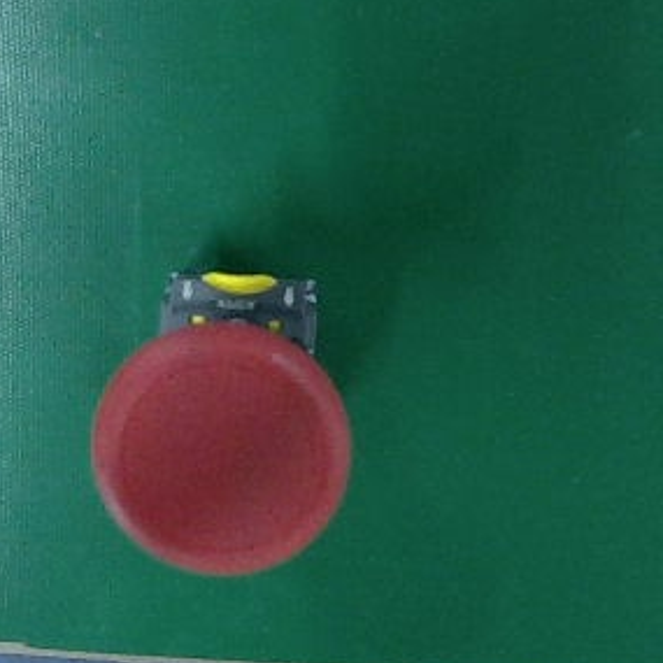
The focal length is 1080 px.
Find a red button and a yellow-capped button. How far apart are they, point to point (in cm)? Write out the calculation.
Red button: pixel (219, 429), depth ~ 17.8 cm
Yellow-capped button: pixel (229, 282), depth ~ 22.0 cm
Gap in the image plane ~ 2.6 cm
Depth gap = 22.0 - 17.8 = 4.2 cm
Straight-line distance = sqrt(gap in the image plane**2 + depth gap**2) = sqrt(2.6**2 + 4.2**2) = 4.9 cm
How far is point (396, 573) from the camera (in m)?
0.239
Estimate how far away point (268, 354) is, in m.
0.177
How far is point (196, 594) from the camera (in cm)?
24.2
